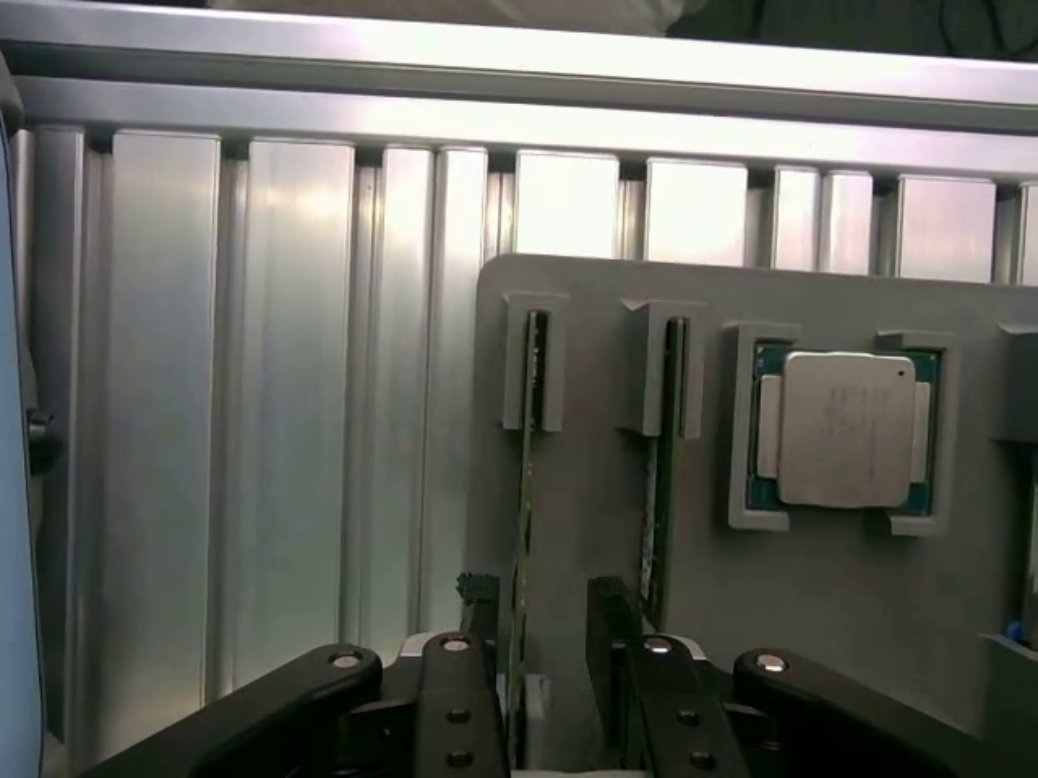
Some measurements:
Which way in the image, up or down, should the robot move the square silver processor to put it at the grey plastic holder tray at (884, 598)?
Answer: Down
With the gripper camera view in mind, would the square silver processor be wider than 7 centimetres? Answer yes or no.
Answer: No
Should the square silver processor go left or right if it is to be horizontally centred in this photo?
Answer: Left
